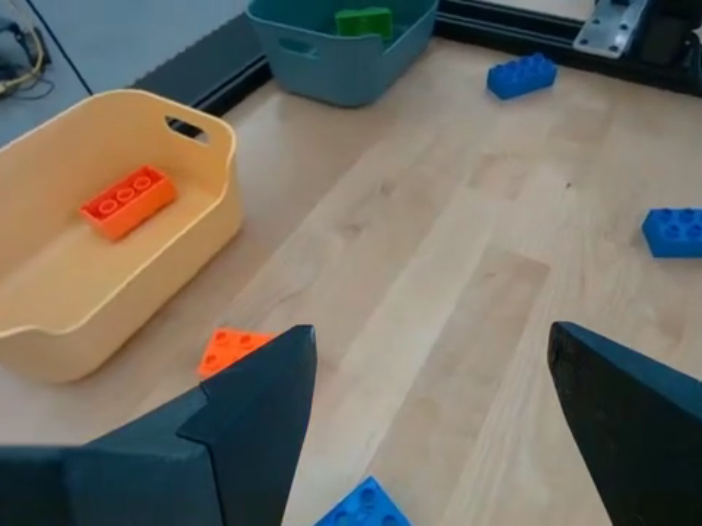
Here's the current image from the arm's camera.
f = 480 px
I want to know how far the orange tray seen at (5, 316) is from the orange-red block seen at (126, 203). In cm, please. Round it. 11cm
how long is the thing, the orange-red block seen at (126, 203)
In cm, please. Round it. 6cm
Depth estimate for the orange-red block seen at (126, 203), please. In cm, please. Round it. 36cm
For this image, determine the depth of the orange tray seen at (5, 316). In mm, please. 326mm
